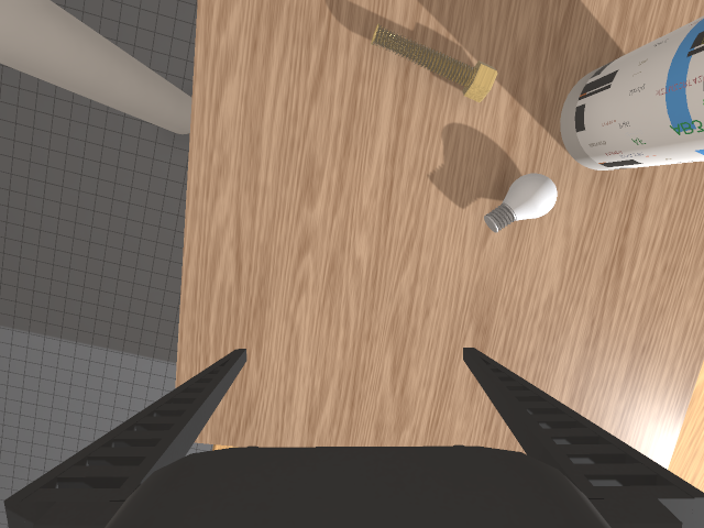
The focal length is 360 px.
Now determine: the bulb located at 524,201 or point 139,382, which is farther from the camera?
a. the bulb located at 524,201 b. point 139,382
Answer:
b
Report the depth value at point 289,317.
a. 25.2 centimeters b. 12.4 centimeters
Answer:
a
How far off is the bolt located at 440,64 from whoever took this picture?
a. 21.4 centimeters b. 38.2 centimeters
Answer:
a
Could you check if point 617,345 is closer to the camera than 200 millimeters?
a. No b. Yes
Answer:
a
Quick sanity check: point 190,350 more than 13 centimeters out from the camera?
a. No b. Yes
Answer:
b
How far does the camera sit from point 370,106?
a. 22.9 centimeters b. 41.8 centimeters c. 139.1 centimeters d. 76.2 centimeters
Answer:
a
